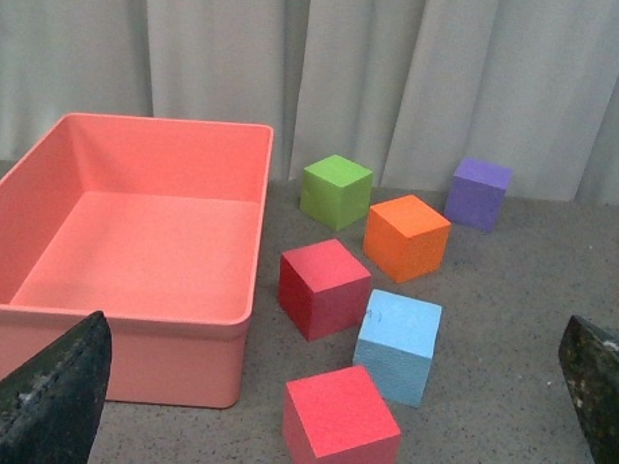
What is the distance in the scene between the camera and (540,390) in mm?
460

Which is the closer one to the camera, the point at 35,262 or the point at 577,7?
the point at 35,262

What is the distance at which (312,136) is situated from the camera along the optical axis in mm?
696

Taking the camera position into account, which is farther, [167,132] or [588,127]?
[588,127]

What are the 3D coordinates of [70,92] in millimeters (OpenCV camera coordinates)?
(-307, -180, 673)

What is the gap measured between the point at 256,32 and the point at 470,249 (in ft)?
1.167

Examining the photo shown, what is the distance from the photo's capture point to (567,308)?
55.5cm

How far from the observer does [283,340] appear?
0.480m

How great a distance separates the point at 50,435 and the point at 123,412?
1.175 feet

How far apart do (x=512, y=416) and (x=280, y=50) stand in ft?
1.529

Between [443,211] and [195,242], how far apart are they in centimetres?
31.5

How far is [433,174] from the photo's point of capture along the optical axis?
2.361ft

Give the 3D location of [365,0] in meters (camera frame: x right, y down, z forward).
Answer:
(0.063, -0.261, 0.609)

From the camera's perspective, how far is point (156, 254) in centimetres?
56.2

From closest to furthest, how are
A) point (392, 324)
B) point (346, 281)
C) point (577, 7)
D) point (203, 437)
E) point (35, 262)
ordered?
1. point (203, 437)
2. point (392, 324)
3. point (346, 281)
4. point (35, 262)
5. point (577, 7)

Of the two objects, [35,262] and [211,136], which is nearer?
[35,262]

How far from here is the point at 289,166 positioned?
2.377ft

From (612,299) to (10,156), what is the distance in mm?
779

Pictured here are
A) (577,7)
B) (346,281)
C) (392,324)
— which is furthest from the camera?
(577,7)

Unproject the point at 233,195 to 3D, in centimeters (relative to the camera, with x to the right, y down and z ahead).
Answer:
(-9.4, -4.5, 65.9)

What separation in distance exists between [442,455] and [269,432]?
12.8 cm

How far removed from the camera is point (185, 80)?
2.176 ft

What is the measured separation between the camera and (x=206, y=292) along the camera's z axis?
520 millimetres
